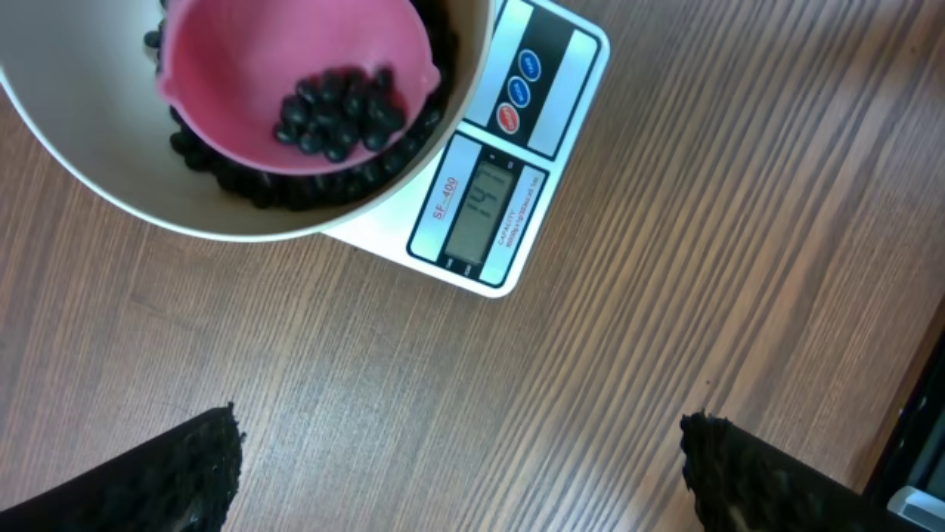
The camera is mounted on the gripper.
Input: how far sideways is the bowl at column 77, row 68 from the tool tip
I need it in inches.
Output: About 5.9 inches left.
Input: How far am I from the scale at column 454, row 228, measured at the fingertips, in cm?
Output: roughly 16.6 centimeters
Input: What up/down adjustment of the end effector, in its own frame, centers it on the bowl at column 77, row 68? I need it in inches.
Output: Move 2.4 inches up.
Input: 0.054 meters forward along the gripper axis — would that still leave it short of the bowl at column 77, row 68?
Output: Yep.
